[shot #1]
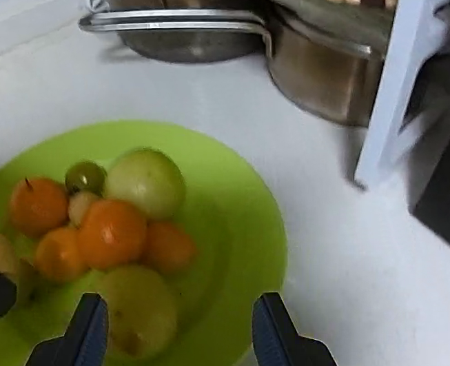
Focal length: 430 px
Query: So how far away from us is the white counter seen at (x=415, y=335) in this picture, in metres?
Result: 0.229 m
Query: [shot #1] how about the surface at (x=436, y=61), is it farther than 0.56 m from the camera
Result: no
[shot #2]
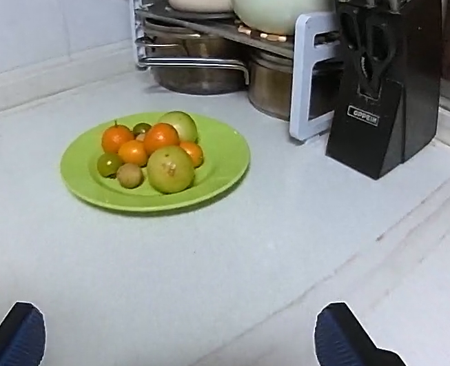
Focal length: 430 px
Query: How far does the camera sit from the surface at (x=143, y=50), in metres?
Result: 0.761 m
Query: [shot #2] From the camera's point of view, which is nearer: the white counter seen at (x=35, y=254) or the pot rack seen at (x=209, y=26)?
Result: the white counter
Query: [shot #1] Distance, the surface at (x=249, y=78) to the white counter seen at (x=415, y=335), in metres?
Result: 0.272 m
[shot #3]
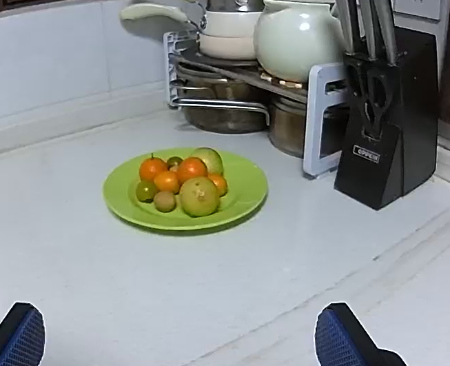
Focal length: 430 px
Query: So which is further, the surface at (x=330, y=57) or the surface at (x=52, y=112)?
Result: the surface at (x=52, y=112)
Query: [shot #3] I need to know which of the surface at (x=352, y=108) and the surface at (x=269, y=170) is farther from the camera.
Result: the surface at (x=269, y=170)
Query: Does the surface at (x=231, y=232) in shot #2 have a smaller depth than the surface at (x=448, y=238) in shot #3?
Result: yes
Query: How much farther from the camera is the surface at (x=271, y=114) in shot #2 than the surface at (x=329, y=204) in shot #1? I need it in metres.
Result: 0.325 m
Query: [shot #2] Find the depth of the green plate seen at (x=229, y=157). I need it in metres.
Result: 0.496 m
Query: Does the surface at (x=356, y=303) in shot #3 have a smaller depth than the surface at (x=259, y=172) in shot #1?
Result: no
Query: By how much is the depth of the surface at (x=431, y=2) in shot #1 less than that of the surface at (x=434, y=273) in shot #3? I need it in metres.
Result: 0.251 m
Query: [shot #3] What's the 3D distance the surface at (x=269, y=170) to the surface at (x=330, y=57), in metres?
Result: 0.194 m
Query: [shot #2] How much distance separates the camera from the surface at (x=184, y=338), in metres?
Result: 0.301 m
